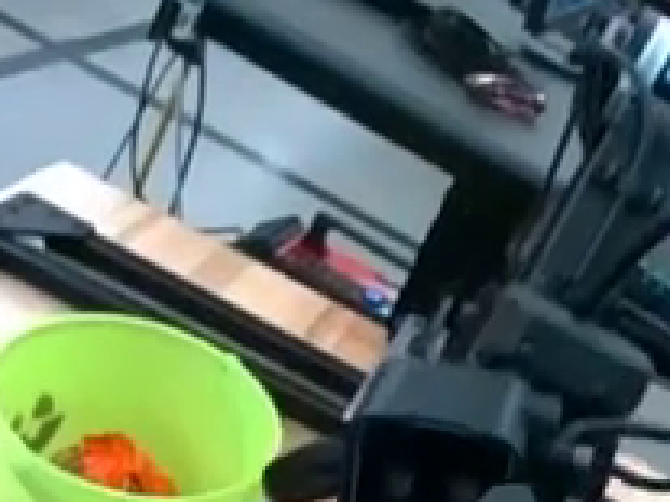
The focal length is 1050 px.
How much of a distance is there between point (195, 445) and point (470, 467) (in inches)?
14.71

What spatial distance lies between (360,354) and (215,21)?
43.1cm

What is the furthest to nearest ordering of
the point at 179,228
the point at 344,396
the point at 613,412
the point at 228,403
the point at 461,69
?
the point at 461,69, the point at 179,228, the point at 344,396, the point at 228,403, the point at 613,412

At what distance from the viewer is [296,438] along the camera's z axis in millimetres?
781

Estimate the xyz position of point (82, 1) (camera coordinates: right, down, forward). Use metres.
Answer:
(-0.771, -0.791, 3.765)

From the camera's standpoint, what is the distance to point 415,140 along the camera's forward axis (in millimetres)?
1082

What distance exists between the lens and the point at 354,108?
1.100 metres

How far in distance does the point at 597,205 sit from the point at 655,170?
0.031m

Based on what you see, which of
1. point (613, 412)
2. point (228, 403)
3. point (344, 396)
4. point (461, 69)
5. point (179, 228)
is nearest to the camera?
point (613, 412)

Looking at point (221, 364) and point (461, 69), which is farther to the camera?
point (461, 69)

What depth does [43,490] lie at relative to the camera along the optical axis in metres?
0.518

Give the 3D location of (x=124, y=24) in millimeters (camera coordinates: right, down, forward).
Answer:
(-641, -722, 3739)

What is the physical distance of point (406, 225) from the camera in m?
3.237

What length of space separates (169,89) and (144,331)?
0.754m

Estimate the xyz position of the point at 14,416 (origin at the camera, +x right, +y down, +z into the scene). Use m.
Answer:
(-0.164, 0.089, 0.607)

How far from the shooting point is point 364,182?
337.9cm

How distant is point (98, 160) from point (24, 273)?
2.095 metres

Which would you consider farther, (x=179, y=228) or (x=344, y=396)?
(x=179, y=228)

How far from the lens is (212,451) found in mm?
634

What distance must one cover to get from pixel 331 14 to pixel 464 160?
24.5 centimetres

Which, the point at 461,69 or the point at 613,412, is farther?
the point at 461,69

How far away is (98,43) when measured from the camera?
3.508 meters

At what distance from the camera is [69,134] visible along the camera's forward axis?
9.666 feet
